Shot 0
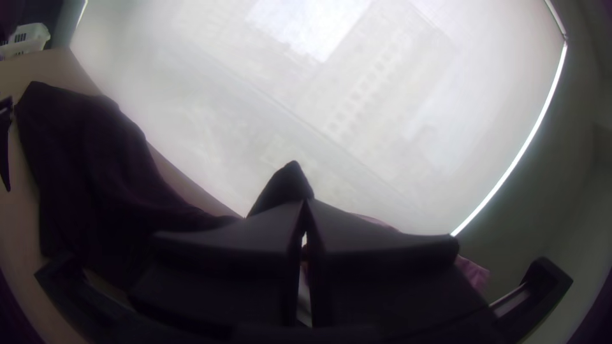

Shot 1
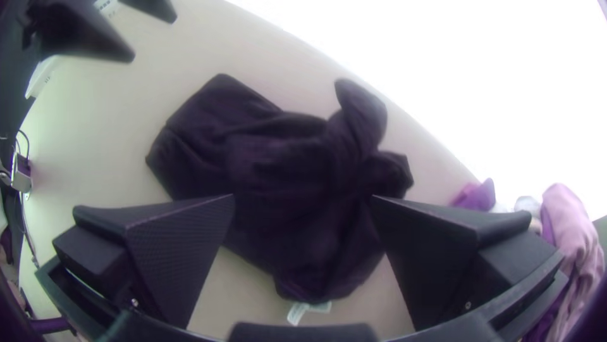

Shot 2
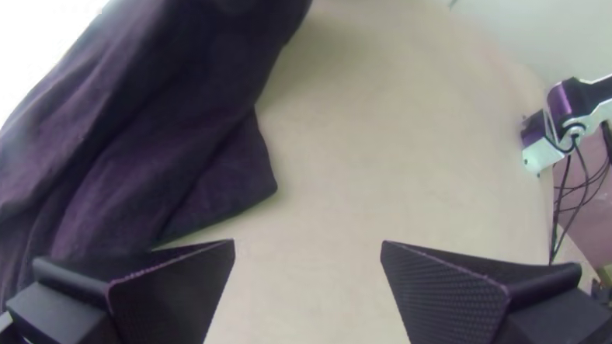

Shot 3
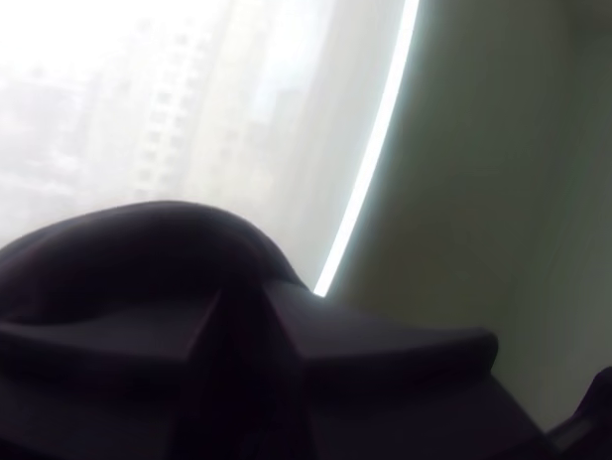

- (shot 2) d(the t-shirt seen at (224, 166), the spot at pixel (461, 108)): 298 mm
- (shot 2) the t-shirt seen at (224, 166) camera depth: 216 mm
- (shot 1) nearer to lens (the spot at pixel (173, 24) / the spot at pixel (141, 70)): The spot at pixel (141, 70)
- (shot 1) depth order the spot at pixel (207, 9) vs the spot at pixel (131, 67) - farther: The spot at pixel (207, 9)
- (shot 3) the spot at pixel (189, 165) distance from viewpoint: 375 mm
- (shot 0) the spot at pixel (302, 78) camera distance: 505 mm
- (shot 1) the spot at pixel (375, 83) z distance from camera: 346 mm
